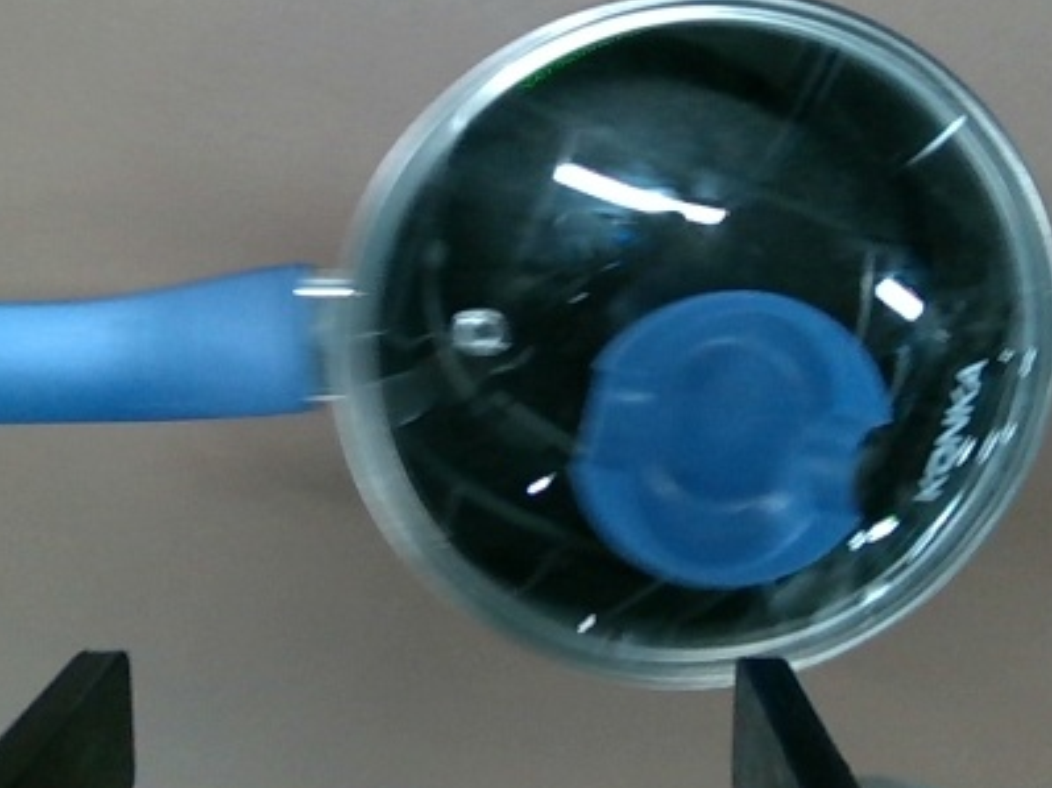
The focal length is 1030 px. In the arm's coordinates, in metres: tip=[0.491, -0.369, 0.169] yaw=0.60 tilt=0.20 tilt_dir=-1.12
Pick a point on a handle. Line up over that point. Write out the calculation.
Handle: at (214, 346)
Going straight down, the gripper lands at: (469, 440)
Offset right in the picture ≈ -0.060 m
Offset up in the picture ≈ 0.026 m
Picture right, in the arm's axes = (cos(yaw), sin(yaw)) = (cos(0.60), sin(0.60)) = (0.825, 0.565)
Picture up, in the arm's axes = (-sin(yaw), cos(yaw)) = (-0.565, 0.825)
Move = offset right × picture right + offset up × picture up = -0.060 × (0.825, 0.565) + 0.026 × (-0.565, 0.825) = (-0.064, -0.012) m
New position = tip + move = (0.491, -0.369) + (-0.064, -0.012) = (0.427, -0.381) m
Distance to move = √((-0.064)² + (-0.012)²) = 0.065 m
Already lined up (within 0.02 m)? 0.065 ≥ 0.02, so no
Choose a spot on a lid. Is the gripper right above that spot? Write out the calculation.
Lid: at (694, 343)
Going straight down, the gripper lands at: (469, 440)
Offset right in the picture ≈ 0.050 m
Offset up in the picture ≈ 0.035 m
Picture right, in the arm's axes = (cos(yaw), sin(yaw)) = (cos(0.60), sin(0.60)) = (0.825, 0.565)
Picture up, in the arm's axes = (-sin(yaw), cos(yaw)) = (-0.565, 0.825)
Move = offset right × picture right + offset up × picture up = 0.050 × (0.825, 0.565) + 0.035 × (-0.565, 0.825) = (0.021, 0.057) m
New position = tip + move = (0.491, -0.369) + (0.021, 0.057) = (0.512, -0.312) m
Distance to move = √(0.021² + 0.057²) = 0.061 m
Lined up (within 0.02 m)? 0.061 ≥ 0.02, so no
